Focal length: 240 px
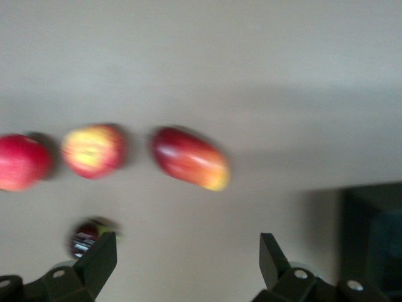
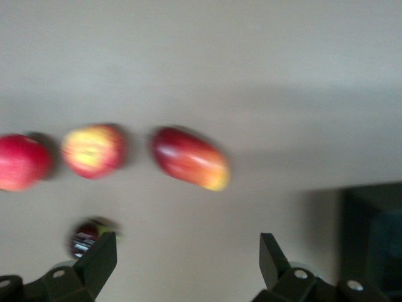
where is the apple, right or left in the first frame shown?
left
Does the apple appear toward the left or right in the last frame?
left
